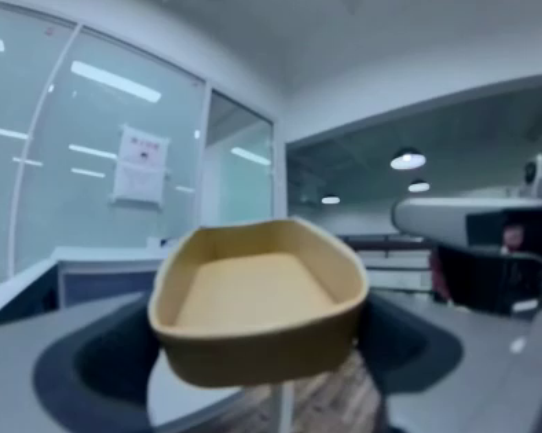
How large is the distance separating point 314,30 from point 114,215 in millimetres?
2959

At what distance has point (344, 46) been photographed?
1.789m

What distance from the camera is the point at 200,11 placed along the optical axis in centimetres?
138.7

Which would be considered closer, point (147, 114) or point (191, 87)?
point (147, 114)

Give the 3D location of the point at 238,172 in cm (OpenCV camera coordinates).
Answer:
(-36.3, -49.5, 227.5)

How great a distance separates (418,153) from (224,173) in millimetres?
2802

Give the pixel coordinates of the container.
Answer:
(256, 309)

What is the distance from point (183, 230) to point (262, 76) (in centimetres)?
190.2

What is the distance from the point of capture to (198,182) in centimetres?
144.0

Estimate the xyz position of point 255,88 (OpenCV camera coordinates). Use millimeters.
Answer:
(-157, -1356, 1946)

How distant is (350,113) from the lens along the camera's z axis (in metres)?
1.767

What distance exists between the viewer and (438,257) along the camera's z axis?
14.1 cm

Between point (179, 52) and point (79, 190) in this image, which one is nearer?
point (79, 190)

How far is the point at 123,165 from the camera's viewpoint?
1037 millimetres

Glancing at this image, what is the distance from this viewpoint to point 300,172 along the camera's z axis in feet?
17.330

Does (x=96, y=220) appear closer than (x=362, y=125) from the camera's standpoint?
Yes

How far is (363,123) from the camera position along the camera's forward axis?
5.747ft

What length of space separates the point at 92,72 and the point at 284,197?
6.418 feet
